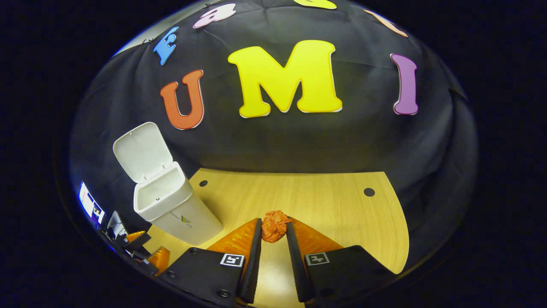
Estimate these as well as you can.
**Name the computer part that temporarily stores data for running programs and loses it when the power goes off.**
RAM (random-access memory)

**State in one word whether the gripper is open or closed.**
Open

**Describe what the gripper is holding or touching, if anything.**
The gripper has a crumpled orange object between its fingers.

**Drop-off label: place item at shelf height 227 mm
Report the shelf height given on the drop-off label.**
The label gives a shelf height of 227 mm.

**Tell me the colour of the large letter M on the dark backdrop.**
The letter M is yellow.

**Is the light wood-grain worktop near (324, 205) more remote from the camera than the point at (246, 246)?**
Yes

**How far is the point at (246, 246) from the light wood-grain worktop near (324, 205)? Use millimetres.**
Approximately 473 millimetres

